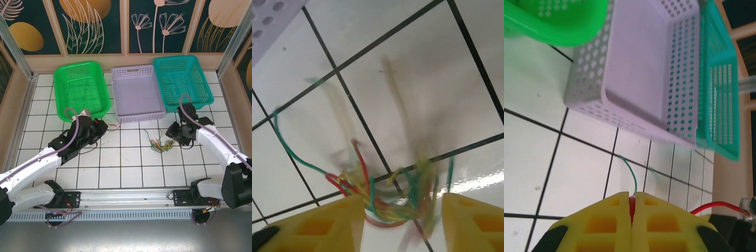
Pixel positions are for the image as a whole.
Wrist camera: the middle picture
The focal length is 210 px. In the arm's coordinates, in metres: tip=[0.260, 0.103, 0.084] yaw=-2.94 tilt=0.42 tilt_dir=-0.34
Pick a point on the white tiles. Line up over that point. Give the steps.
White tiles: at (414, 63)
Spot straight below the gripper: (436, 148)
Gap right in the picture ≈ -0.017 m
Gap up in the picture ≈ 0.065 m
Picture right, in the arm's axes = (cos(yaw), sin(yaw)) = (cos(-2.94), sin(-2.94)) = (-0.980, -0.200)
Picture up, in the arm's axes = (-sin(yaw), cos(yaw)) = (0.200, -0.980)
Move = gap right * picture right + gap up * picture up = -0.017 * (-0.980, -0.200) + 0.065 * (0.200, -0.980) = (0.030, -0.060) m
Target = tip + move = (0.260, 0.103) + (0.030, -0.060) = (0.290, 0.043) m
Distance to move = sqrt(0.030^2 + (-0.060)^2) = 0.067 m
Lined up already (within 0.02 m)? 0.067 >= 0.02, so no
